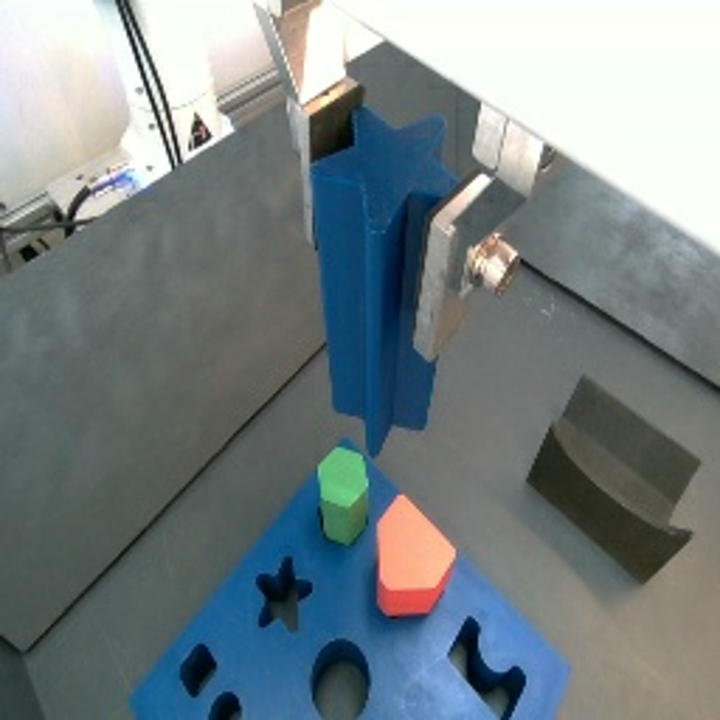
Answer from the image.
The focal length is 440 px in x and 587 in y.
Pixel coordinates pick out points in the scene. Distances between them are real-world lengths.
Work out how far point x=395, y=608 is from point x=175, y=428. ~25.5 cm.
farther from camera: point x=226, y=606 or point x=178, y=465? Point x=178, y=465.
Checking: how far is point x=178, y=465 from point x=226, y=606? ~14.0 cm.
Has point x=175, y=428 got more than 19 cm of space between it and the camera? Yes.
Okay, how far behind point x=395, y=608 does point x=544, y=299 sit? ~25.9 cm.
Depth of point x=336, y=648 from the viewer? ~34.2 cm.
